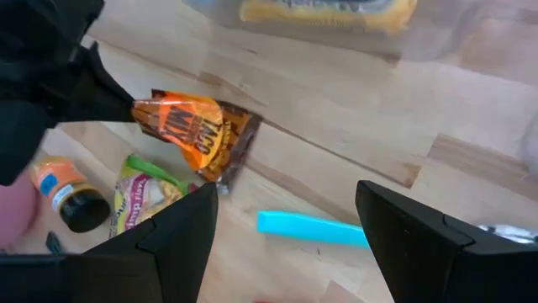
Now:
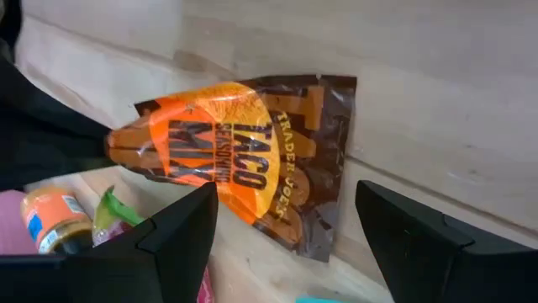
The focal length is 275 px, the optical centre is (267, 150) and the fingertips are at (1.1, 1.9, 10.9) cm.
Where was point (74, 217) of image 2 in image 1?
[80, 179]
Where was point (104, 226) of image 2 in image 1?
[130, 175]
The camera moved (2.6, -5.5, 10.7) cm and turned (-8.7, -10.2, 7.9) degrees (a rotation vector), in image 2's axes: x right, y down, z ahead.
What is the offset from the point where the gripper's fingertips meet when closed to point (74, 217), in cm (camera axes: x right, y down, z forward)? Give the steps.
In image 1: (80, 179)
Lens distortion: small
Without the rotation = (80, 179) rotated by (8.7, 10.2, -7.9) degrees = (148, 156)
Shift in x = 148 - 74 = 74 px
Pixels from centre = 148 - 267 = -119 px
Depth = (focal length * move right - pixels from centre * move ahead) / shift = (275 * 2.6 - (-119) * 10.7) / 74 = (715 - (-1273.3)) / 74 = 1988.3 / 74 = 26.9 cm
Right of the camera ≈ -19.2 cm
Down from the camera ≈ 6.7 cm
Offset = (right, down, depth) - fingertips = (-19.2, 6.7, 26.9) - (1.1, 1.9, 10.9) = (-20.3, 4.8, 16.0) cm
Would the fingertips close on that exact spot? no
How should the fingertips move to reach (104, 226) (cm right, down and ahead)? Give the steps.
In image 1: (130, 175)
Lens distortion: small
Without the rotation = (130, 175) rotated by (8.7, 10.2, -7.9) degrees = (189, 147)
Shift in x = 189 - 104 = 85 px
Pixels from centre = 189 - 267 = -78 px
Depth = (focal length * move right - pixels from centre * move ahead) / shift = (275 * 2.6 - (-78) * 10.7) / 85 = (715 - (-834.6)) / 85 = 1549.6 / 85 = 18.2 cm
Right of the camera = (x - centre x) * depth / focal length = (104 - 267) * 18.2 / 275 = -10.8 cm
Down from the camera = (y - centre y) * depth / focal length = (226 - 150) * 18.2 / 275 = 5.0 cm
Offset = (right, down, depth) - fingertips = (-10.8, 5.0, 18.2) - (1.1, 1.9, 10.9) = (-11.9, 3.1, 7.3) cm
Would the fingertips close on that exact spot? no
